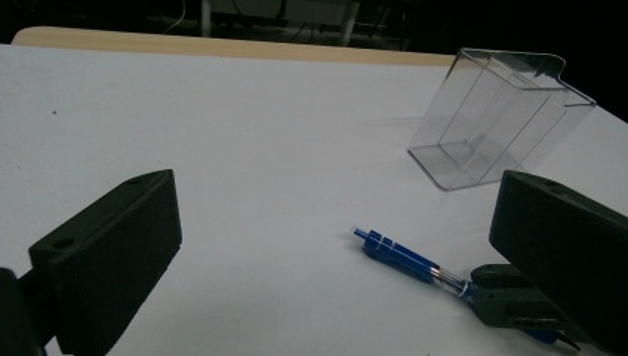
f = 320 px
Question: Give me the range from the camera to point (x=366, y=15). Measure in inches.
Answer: ~89.8in.

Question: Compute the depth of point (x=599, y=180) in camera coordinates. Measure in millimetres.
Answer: ~359mm.

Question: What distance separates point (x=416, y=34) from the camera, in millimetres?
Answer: ~1494mm.

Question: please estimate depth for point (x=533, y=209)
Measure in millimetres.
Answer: ~81mm.

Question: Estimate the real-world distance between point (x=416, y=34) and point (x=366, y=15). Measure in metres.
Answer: ~0.934m.

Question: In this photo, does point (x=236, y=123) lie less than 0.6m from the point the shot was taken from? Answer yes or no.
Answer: Yes.

